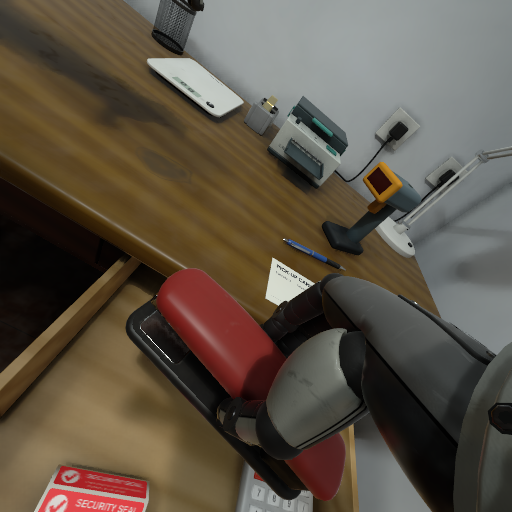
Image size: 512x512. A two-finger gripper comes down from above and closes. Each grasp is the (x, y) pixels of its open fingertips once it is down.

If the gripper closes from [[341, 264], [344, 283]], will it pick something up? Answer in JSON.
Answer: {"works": false, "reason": "slips"}

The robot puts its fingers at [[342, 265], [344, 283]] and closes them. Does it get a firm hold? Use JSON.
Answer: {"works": false, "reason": "slips"}

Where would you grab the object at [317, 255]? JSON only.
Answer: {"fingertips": [[317, 250], [319, 269]]}

